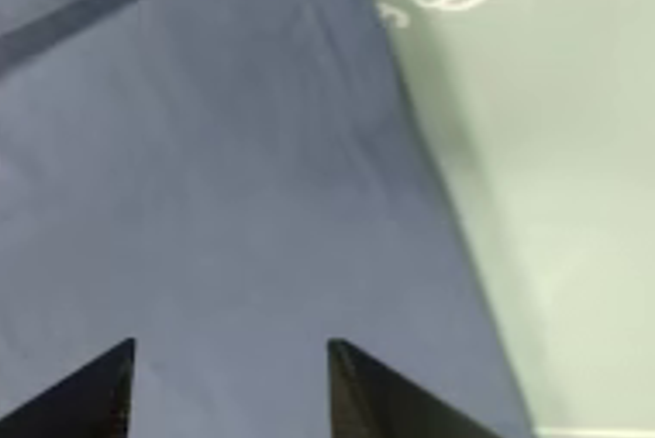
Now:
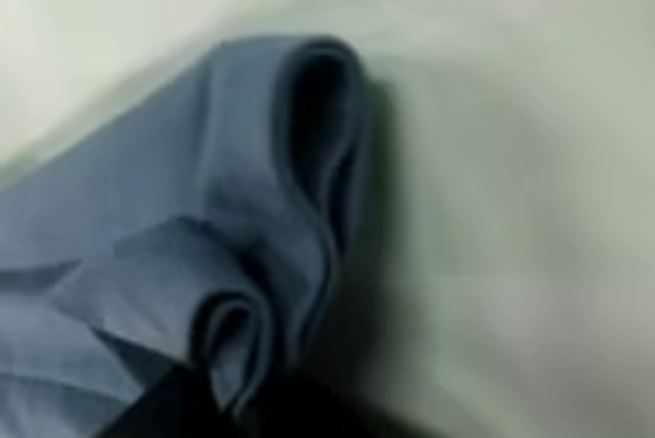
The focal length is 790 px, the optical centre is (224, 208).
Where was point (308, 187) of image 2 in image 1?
out of view
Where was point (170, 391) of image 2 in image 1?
on the gripper
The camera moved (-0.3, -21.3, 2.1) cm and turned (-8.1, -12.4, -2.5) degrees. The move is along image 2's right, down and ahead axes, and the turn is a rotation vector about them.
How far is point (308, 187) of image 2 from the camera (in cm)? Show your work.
In image 1: out of view, so can't triangulate
Estimated depth ≈ 18.1 cm
